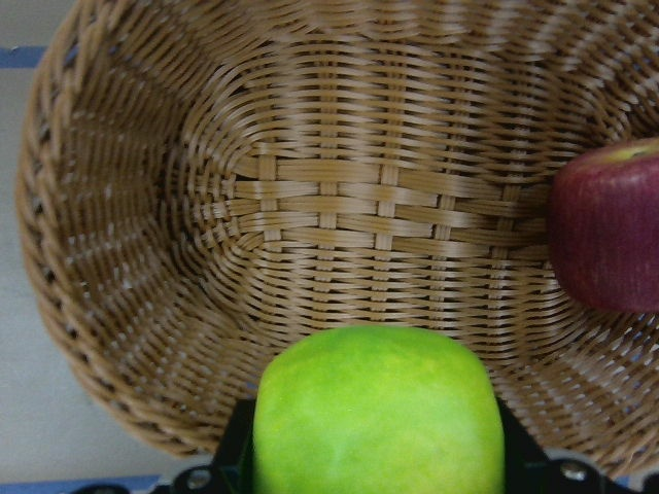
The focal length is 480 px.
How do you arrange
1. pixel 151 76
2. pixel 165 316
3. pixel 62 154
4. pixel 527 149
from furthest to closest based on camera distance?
pixel 527 149, pixel 165 316, pixel 151 76, pixel 62 154

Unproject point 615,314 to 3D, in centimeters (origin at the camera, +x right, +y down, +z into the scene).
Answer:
(16.3, 3.8, 27.3)

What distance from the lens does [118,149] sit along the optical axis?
210mm

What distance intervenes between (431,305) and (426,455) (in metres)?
0.143

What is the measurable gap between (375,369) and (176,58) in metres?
0.160

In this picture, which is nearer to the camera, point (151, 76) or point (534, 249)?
point (151, 76)

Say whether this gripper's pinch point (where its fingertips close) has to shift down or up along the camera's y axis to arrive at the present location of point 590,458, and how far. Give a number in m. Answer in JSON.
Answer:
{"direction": "down", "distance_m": 0.041}

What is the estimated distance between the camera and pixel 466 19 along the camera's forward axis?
0.226 metres

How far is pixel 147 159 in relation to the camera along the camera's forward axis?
0.752 ft

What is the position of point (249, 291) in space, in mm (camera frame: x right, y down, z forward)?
(-43, 23, 254)

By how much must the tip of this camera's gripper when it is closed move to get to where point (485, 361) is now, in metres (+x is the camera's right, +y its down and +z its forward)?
(0.076, 0.007, 0.113)

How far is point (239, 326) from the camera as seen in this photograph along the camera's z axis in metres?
0.259

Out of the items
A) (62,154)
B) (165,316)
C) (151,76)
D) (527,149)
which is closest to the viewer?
(62,154)

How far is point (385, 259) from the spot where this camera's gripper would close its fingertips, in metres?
0.112

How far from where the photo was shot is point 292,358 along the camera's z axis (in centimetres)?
14.6

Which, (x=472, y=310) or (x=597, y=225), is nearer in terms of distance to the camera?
(x=597, y=225)

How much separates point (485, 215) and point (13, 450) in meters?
0.294

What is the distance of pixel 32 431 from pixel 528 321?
28.7cm

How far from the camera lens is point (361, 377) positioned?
0.135 metres

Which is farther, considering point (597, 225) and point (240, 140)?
point (240, 140)

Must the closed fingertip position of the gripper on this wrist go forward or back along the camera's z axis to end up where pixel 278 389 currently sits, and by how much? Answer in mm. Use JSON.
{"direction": "back", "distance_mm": 21}

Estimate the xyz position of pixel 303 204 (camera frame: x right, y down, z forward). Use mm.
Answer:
(-14, -23, 247)

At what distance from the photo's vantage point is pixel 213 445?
19.9 centimetres

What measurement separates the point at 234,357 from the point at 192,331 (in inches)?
0.99

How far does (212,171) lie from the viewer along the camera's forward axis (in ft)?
0.794

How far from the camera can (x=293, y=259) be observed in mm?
252

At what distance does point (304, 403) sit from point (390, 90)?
16.8cm
